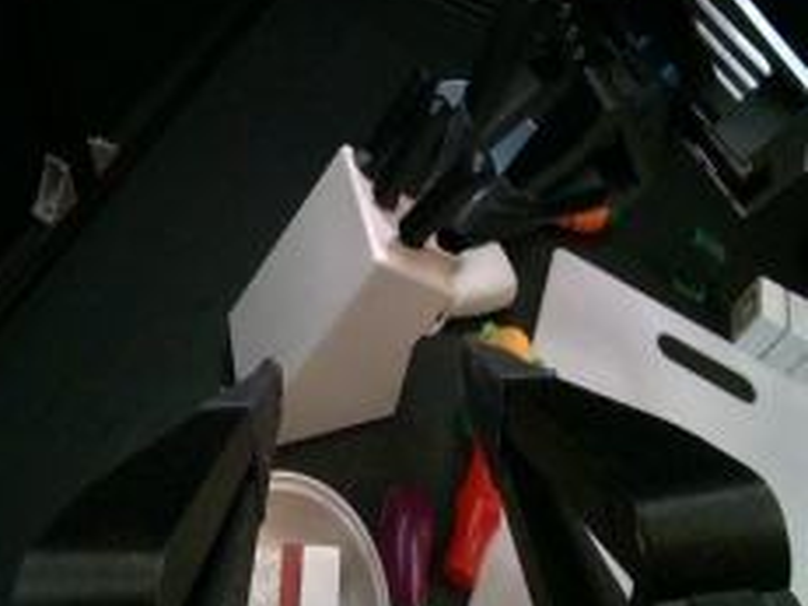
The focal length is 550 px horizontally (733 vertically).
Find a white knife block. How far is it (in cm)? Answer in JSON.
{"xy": [341, 299], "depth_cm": 29.4}
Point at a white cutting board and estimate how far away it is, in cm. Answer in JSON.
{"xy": [599, 331], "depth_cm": 44.9}
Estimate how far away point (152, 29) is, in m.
0.47
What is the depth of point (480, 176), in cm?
25.7
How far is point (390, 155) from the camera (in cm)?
29.9
